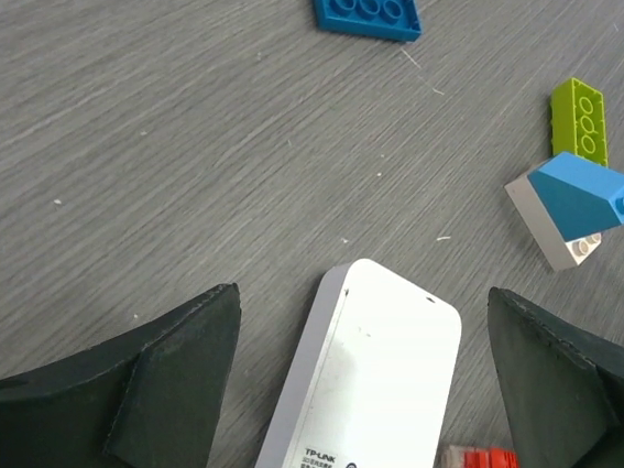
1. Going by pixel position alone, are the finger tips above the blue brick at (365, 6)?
no
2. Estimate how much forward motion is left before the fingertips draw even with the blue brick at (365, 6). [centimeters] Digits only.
19.6
